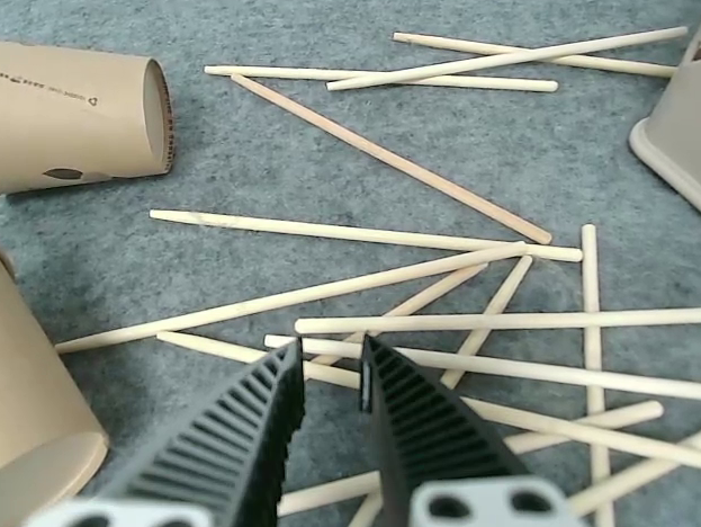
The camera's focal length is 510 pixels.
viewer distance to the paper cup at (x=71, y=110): 20 cm
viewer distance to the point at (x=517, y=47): 27 cm
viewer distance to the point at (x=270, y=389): 11 cm
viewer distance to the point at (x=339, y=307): 20 cm
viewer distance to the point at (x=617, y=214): 22 cm
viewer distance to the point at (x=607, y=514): 16 cm
